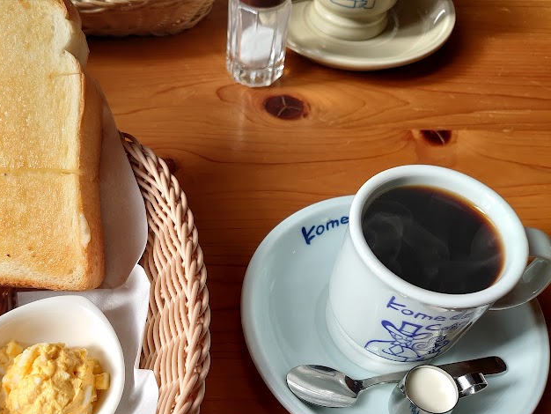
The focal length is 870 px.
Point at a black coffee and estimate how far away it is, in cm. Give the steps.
Position in the image: (433, 239)
Opposite edges: (366, 210), (500, 269)
Apparent size = √((500 − 366)² + (269 − 210)²) = 146 px
Real size ≈ 6.5 cm
Depth = focal length × real size / apparent size = 870 × 6.5 / 146 = 38.7 cm
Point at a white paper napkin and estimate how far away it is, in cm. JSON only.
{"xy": [139, 387], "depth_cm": 42.0}
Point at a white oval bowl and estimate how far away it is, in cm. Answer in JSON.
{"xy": [30, 332], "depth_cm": 44.3}
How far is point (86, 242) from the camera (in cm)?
44.0
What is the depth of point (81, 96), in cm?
45.7
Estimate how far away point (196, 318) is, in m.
0.393
